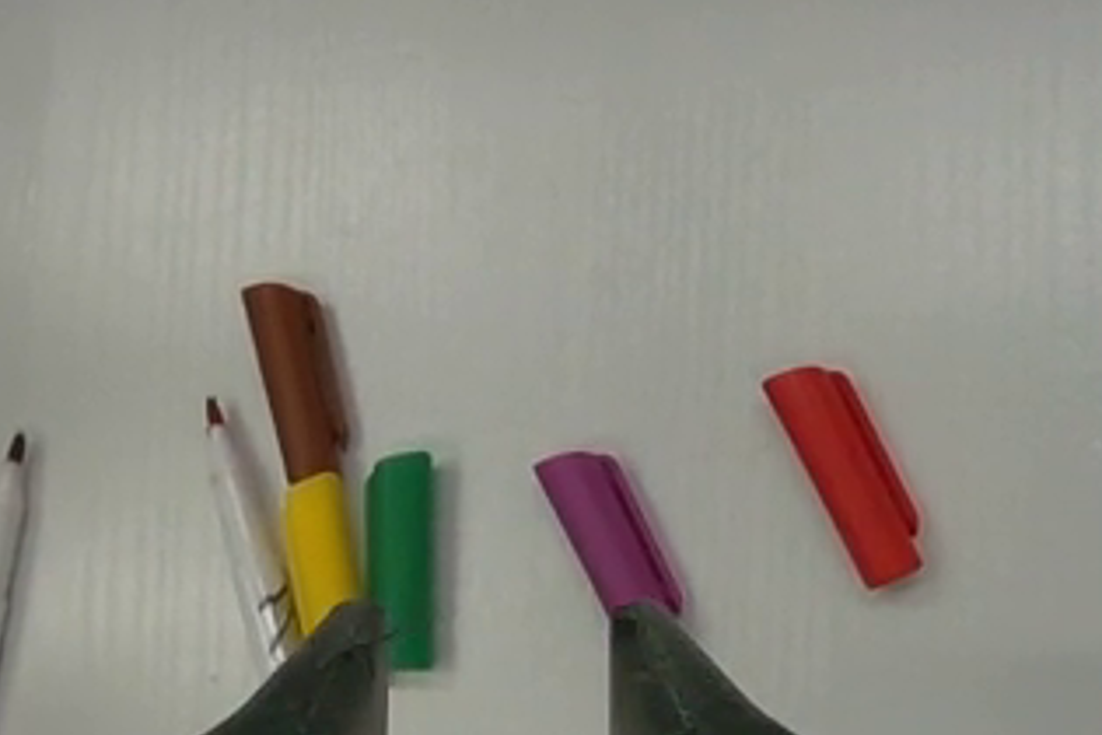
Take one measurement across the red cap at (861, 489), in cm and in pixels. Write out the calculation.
Physical span ≈ 4.1 cm
Endpoints: (798, 367), (906, 576)
Apparent span = √((906 - 798)² + (576 - 367)²) = 235 px
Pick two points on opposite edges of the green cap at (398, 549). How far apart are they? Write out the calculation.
Physical span ≈ 4.1 cm
Endpoints: (398, 453), (398, 666)
Apparent span = 666 - 453 = 213 px
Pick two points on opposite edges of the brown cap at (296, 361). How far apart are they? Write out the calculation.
Physical span ≈ 3.8 cm
Endpoints: (278, 286), (322, 470)
Apparent span = √((322 - 278)² + (470 - 286)²) = 189 px
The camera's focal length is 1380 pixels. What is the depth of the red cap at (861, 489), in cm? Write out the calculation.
Depth = focal length × physical span / apparent span = 1380 × 4.1 / 235 = 24.1 cm
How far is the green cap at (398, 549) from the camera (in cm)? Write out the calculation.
Depth = focal length × physical span / apparent span = 1380 × 4.1 / 213 = 26.6 cm
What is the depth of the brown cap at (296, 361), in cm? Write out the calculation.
Depth = focal length × physical span / apparent span = 1380 × 3.8 / 189 = 27.7 cm
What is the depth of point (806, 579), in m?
0.249
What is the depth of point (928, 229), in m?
0.250
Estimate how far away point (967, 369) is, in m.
0.246
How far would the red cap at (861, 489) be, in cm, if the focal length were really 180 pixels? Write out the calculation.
Depth = focal length × physical span / apparent span = 180 × 4.1 / 235 = 3.1 cm
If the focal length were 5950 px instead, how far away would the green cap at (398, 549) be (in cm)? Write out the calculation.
Depth = focal length × physical span / apparent span = 5950 × 4.1 / 213 = 114.5 cm
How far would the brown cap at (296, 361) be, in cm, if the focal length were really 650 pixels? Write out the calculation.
Depth = focal length × physical span / apparent span = 650 × 3.8 / 189 = 13.1 cm
